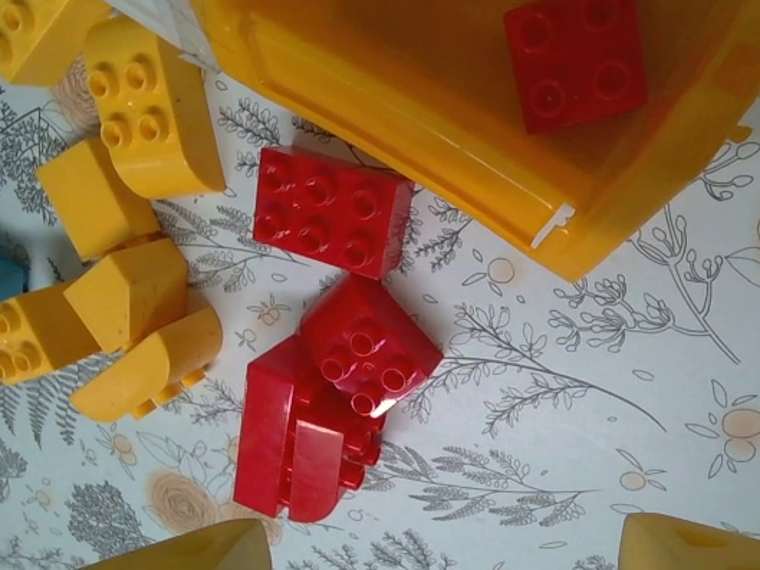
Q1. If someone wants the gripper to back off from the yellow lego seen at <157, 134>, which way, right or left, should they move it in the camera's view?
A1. right

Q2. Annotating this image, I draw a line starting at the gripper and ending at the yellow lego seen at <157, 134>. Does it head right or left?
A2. left

